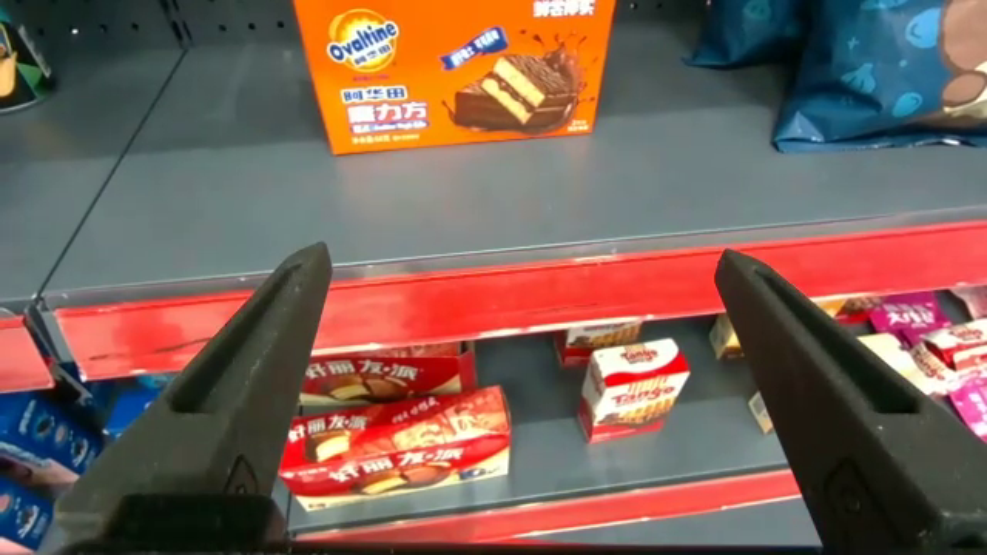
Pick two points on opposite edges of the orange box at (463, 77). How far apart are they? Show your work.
Real span ≈ 17.4 cm
Edges: (312, 77), (600, 77)
Apparent span = 600 − 312 = 288 px
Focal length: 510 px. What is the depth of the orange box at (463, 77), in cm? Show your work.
Distance from the camera = focal length × real span ÷ apparent span = 510 × 17.4 ÷ 288 = 30.8 cm
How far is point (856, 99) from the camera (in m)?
0.310
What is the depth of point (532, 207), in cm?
29.7
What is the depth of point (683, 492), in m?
0.586
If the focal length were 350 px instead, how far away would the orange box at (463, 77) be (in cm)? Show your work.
Distance from the camera = focal length × real span ÷ apparent span = 350 × 17.4 ÷ 288 = 21.1 cm
